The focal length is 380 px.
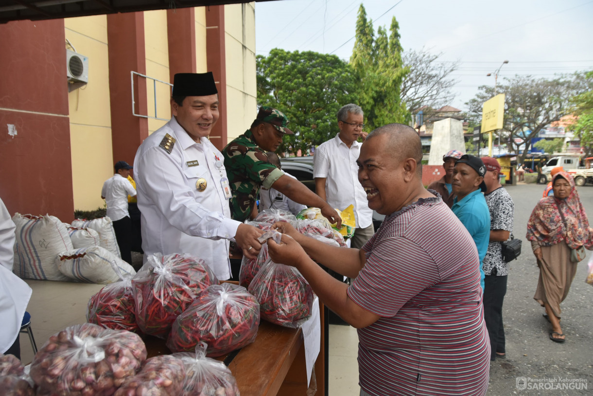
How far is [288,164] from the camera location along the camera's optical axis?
261 inches

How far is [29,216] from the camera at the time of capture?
165 inches

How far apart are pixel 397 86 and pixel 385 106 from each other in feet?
4.51

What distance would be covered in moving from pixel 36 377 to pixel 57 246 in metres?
3.95

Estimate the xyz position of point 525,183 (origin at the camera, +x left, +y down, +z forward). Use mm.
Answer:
(-15830, -1026, 26312)

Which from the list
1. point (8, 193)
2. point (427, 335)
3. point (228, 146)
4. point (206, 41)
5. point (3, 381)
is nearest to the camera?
point (3, 381)

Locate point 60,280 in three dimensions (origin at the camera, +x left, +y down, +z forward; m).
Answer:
(2.77, 0.96, 4.45)

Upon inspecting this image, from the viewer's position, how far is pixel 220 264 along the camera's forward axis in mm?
2402

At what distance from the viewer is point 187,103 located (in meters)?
2.24

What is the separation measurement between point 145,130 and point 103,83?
3.68ft

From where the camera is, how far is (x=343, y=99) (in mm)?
21859

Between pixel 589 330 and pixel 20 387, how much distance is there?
17.3 feet

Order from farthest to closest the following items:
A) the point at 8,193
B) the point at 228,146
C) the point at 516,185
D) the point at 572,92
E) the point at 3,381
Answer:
1. the point at 572,92
2. the point at 516,185
3. the point at 8,193
4. the point at 228,146
5. the point at 3,381

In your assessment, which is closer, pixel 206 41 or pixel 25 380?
pixel 25 380

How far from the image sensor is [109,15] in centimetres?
720

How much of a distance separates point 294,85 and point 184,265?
20.9m

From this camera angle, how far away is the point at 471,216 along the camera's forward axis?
2.95 meters

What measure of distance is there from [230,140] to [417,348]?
10.4 meters

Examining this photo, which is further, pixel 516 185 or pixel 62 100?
pixel 516 185

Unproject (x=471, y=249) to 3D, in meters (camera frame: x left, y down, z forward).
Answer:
(-0.62, 0.18, 1.35)

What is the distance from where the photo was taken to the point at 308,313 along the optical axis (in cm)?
171

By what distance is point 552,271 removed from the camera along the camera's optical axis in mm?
4133

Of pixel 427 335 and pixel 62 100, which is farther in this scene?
pixel 62 100
